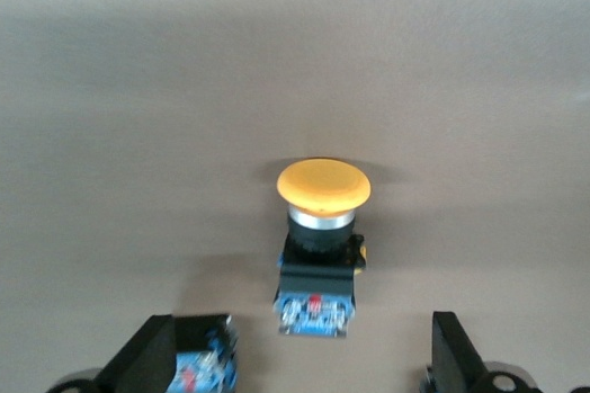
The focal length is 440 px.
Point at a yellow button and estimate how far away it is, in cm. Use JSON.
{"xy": [325, 187], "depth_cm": 17.9}
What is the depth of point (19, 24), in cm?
17.5
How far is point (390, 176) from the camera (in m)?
0.20
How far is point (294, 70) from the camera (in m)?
0.18
